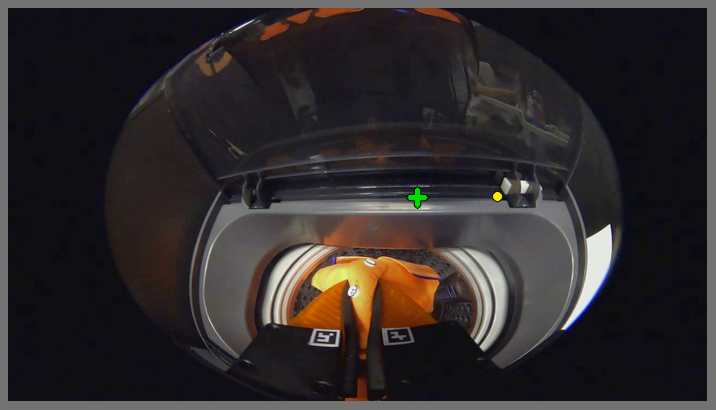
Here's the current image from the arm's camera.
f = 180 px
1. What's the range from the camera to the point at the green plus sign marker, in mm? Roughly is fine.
126 millimeters
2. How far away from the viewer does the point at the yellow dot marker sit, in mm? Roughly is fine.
112 millimeters
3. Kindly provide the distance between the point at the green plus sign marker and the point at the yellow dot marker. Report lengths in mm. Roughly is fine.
71 millimeters
